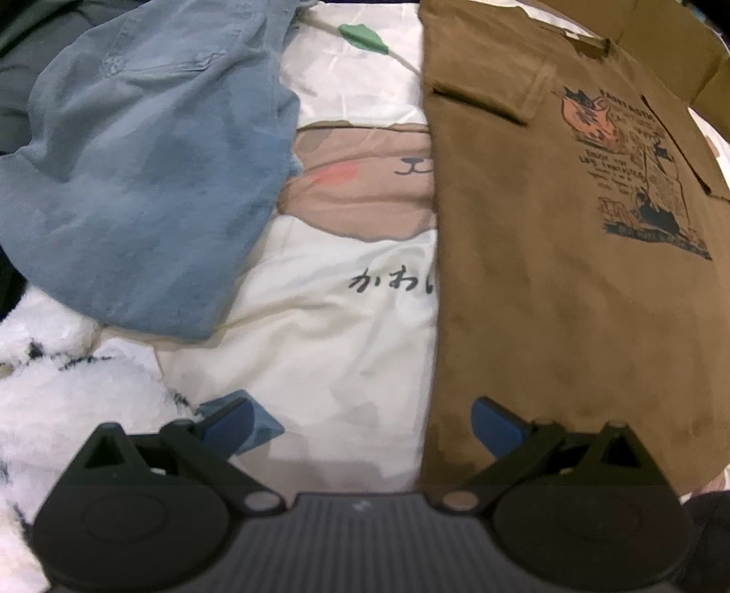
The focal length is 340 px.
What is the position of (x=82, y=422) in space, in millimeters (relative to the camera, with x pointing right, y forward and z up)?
(-149, 137, -58)

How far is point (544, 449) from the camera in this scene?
7.5 cm

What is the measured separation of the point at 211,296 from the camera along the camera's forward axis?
0.716 feet

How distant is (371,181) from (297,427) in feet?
0.643

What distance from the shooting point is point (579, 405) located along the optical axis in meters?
0.206

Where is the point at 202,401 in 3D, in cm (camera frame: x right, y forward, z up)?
(-10.9, 22.6, -6.2)

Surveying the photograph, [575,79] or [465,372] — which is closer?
[465,372]

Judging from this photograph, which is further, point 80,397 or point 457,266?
point 457,266

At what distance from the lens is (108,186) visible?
0.722 ft

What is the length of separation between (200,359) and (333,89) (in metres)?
0.284

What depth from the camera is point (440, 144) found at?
0.255 meters

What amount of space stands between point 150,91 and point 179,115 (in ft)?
0.201

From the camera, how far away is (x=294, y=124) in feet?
0.893

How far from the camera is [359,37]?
293 millimetres

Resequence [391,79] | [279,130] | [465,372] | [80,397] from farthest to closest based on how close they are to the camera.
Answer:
[391,79] → [279,130] → [465,372] → [80,397]

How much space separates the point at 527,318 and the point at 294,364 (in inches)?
6.70

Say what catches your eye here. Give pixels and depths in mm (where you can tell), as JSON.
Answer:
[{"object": "blue denim garment", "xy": [136, 173], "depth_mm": 224}, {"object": "collar", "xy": [579, 39]}]

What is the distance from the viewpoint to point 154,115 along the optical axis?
216 mm
